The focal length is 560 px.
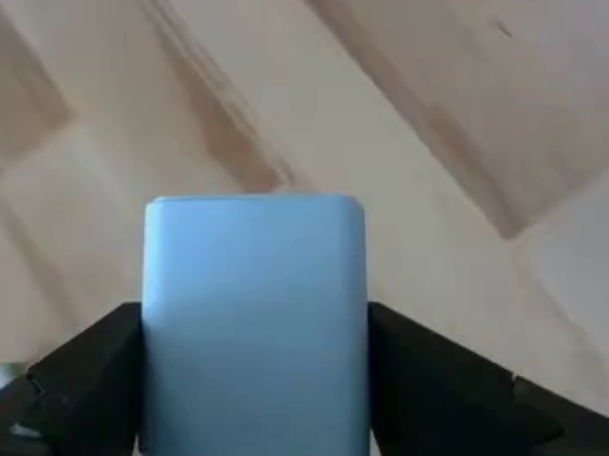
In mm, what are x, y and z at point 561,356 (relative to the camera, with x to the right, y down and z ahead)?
(78, 40, 189)

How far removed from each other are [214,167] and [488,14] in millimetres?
110

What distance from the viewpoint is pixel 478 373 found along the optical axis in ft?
0.261

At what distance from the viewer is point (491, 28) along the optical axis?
0.209 m

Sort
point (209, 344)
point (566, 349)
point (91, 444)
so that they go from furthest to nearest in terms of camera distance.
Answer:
point (566, 349) → point (209, 344) → point (91, 444)

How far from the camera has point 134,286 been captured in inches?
7.25

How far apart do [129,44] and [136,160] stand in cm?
4.6

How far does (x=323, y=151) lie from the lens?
0.655ft

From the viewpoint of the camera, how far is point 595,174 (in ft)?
0.655

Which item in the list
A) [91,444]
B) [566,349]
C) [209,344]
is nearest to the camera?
[91,444]

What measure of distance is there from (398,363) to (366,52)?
0.146m

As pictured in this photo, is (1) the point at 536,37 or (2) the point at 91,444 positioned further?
(1) the point at 536,37

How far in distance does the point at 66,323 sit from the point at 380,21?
15.4 centimetres

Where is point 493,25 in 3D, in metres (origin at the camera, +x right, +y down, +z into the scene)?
(0.064, -0.071, 0.210)

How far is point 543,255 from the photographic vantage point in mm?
195

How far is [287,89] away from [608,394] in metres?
0.141

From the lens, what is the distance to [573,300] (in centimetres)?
19.2

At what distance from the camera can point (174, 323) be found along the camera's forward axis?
0.088 metres

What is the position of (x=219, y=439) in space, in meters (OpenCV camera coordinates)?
(-0.013, 0.033, 0.085)

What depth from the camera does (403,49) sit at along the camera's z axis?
0.682 feet

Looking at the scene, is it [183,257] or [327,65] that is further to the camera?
[327,65]

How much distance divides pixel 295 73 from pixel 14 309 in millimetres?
130

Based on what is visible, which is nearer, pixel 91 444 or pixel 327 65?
pixel 91 444
